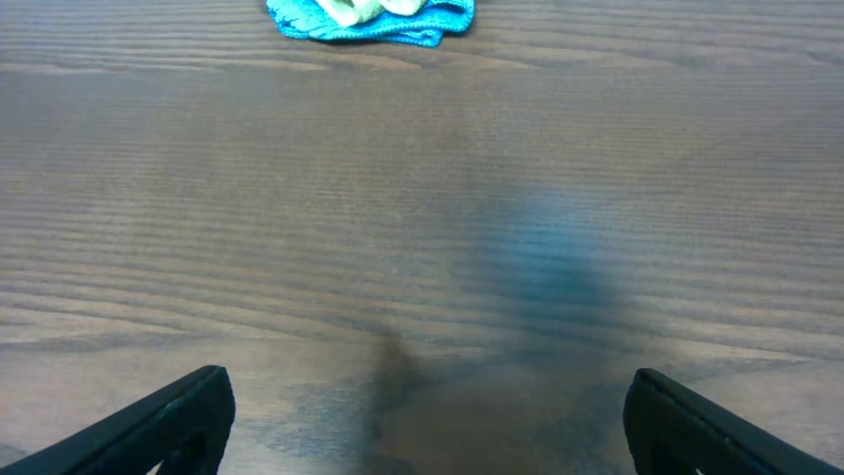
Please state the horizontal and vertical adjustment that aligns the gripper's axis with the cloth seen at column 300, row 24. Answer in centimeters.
Left: 8.1 centimeters; up: 7.5 centimeters.
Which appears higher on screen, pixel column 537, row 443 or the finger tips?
The finger tips.
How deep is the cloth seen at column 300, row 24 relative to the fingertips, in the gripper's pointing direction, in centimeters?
23.9 centimeters.
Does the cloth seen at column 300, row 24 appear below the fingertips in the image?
No.
